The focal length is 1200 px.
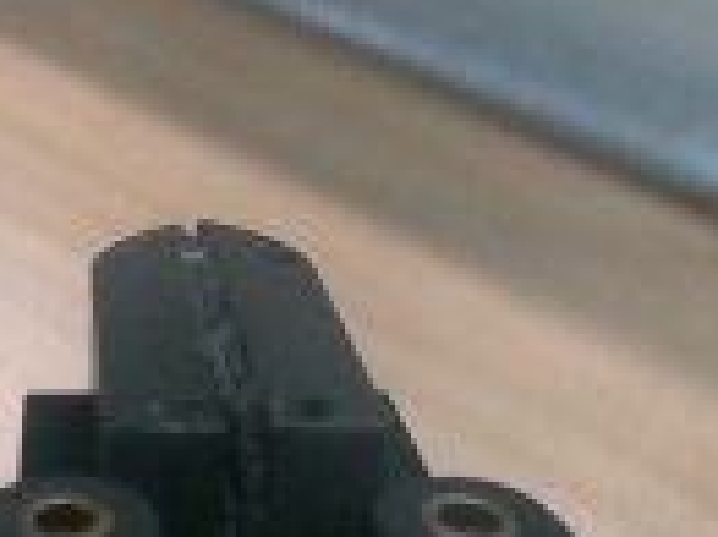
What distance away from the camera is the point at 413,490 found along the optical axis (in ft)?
0.256

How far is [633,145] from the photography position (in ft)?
0.974

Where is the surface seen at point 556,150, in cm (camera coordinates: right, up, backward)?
(4.5, 2.8, -30.2)

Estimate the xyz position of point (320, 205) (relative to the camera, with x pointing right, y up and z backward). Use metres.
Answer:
(-0.010, 0.015, -0.290)

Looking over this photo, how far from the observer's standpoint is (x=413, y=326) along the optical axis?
0.896 ft

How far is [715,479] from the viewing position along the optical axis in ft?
0.845

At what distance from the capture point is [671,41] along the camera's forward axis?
321mm

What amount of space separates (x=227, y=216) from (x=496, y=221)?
0.062m

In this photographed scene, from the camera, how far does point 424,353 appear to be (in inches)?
10.59

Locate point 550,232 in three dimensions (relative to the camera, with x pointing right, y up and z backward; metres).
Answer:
(0.042, 0.008, -0.289)

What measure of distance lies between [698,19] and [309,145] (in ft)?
0.342

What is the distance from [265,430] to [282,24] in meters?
0.255

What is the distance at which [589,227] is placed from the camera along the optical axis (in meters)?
0.290

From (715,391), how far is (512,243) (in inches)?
2.06

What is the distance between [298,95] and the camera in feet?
1.013

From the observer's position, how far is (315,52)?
0.317 m
